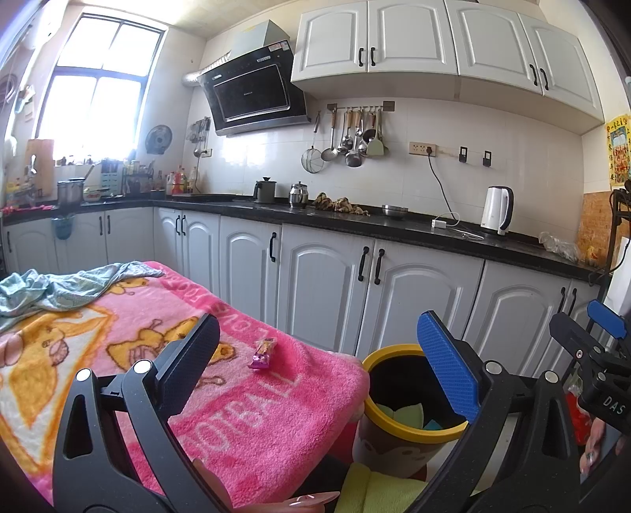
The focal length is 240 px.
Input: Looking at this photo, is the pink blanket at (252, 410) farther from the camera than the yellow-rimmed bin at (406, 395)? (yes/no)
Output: no
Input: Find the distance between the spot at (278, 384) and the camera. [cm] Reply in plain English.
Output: Close to 30.9 cm.
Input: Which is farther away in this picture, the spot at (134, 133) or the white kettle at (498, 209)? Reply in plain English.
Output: I think the spot at (134, 133).
